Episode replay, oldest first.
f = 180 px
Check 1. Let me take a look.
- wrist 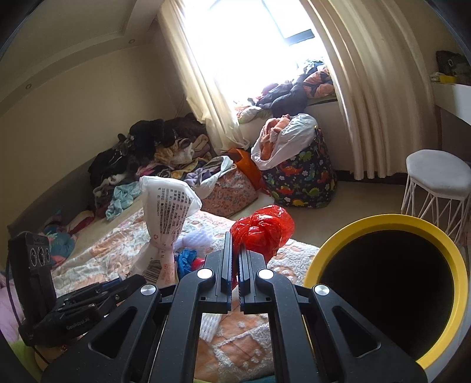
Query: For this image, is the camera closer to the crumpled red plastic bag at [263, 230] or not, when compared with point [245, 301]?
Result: no
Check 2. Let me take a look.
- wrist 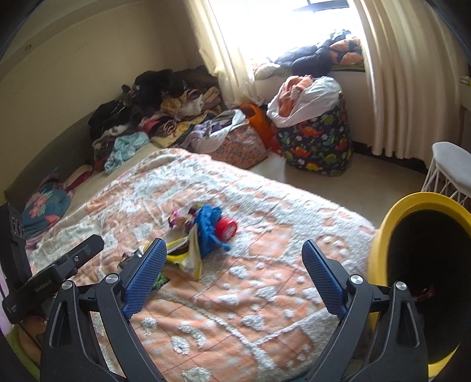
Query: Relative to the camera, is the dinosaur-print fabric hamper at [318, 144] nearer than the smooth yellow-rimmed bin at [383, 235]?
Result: no
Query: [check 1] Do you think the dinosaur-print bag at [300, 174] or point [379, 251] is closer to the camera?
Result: point [379, 251]
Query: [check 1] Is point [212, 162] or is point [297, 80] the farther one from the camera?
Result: point [212, 162]
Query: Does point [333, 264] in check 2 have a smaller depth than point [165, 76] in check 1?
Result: yes
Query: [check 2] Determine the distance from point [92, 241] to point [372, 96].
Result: 1260 mm
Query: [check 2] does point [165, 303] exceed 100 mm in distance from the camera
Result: yes
